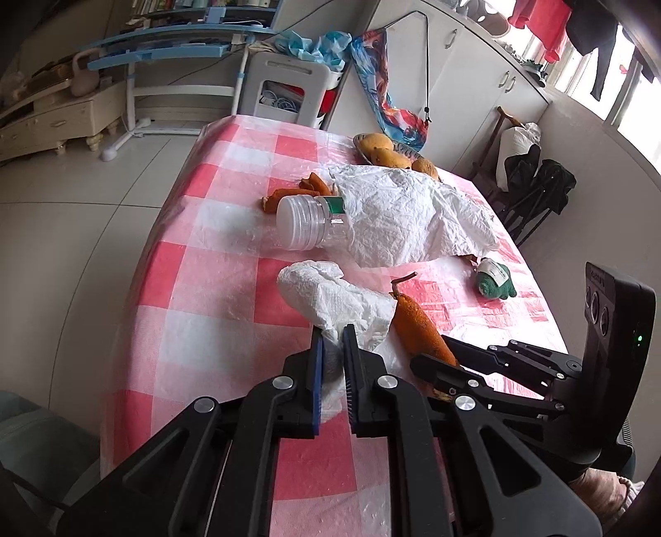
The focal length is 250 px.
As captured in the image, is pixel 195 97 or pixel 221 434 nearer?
pixel 221 434

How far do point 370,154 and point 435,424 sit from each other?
0.328 m

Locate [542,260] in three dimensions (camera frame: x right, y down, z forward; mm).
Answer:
(1191, -45, 1051)

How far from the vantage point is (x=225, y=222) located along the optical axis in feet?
0.619

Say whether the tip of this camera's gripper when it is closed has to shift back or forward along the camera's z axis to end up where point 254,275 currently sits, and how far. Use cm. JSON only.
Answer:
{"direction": "forward", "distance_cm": 4.0}

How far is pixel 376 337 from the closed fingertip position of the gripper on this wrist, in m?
0.026

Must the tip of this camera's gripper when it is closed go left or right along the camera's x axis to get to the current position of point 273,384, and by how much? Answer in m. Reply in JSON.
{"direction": "left", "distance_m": 0.018}

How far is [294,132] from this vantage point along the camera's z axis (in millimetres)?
324

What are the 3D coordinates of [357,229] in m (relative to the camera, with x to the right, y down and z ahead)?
(0.020, -0.027, 0.173)

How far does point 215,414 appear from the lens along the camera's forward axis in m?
0.062

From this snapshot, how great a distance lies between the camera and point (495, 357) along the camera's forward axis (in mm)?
143

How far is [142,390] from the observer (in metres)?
0.097

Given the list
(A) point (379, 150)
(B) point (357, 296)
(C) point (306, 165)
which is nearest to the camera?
(B) point (357, 296)

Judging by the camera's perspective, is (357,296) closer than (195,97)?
Yes

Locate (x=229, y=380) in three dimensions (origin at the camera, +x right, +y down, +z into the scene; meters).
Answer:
(-0.055, 0.061, 0.122)

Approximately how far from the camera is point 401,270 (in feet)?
0.737

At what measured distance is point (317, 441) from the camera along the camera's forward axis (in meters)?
0.116

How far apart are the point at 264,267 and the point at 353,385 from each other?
0.390ft

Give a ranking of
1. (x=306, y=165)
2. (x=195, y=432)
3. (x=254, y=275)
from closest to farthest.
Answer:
(x=195, y=432)
(x=254, y=275)
(x=306, y=165)

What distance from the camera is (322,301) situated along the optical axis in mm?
121

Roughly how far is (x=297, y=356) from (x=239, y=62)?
1316 millimetres

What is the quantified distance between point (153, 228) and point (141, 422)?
15.2 cm

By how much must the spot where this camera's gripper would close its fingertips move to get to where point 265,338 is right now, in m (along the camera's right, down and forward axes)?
(-0.038, 0.007, 0.015)

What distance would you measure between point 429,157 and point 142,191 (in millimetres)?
1365

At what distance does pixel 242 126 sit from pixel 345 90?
0.858 metres

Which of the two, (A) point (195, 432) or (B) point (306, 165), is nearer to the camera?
(A) point (195, 432)

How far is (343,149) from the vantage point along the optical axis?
336 mm
